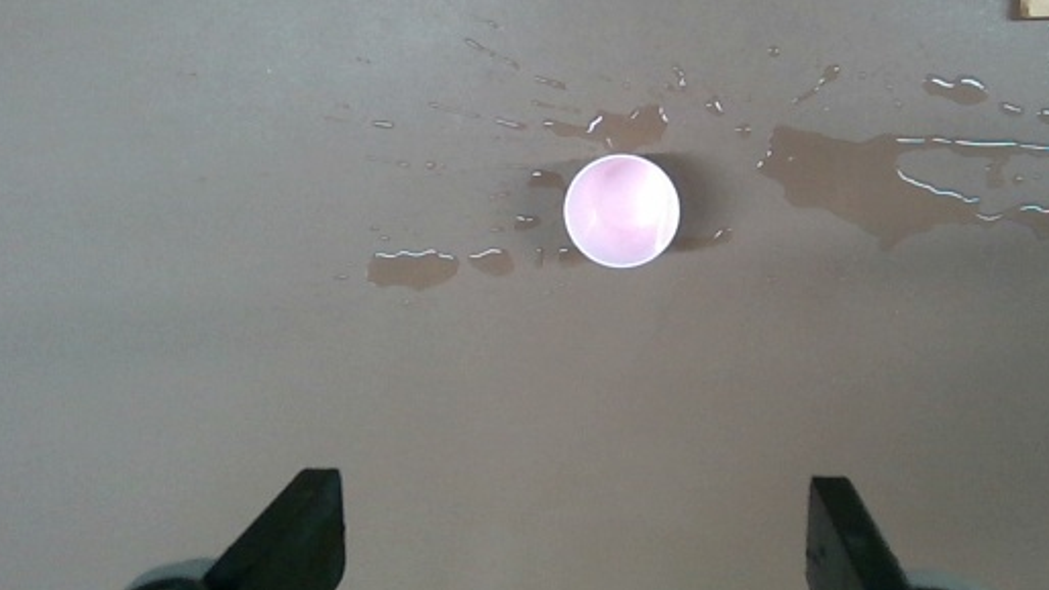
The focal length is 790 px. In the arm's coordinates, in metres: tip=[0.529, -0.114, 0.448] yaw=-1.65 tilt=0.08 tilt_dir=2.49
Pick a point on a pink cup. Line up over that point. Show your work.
Pink cup: at (623, 215)
Going straight down, the gripper lands at: (638, 222)
Error right in the image ≈ -0.010 m
Error up in the image ≈ 0.004 m
Image right, in the arm's axes = (cos(yaw), sin(yaw)) = (cos(-1.65), sin(-1.65)) = (-0.079, -0.997)
Image up, in the arm's axes = (-sin(yaw), cos(yaw)) = (0.997, -0.079)
Move = error right × image right + error up × image up = -0.010 × (-0.079, -0.997) + 0.004 × (0.997, -0.079) = (0.005, 0.010) m
Goal = tip + move = (0.529, -0.114) + (0.005, 0.010) = (0.534, -0.104) m
Distance to move = √(0.005² + 0.010²) = 0.011 m
Lined up before the move (within 0.02 m)? 0.011 < 0.02, so yes
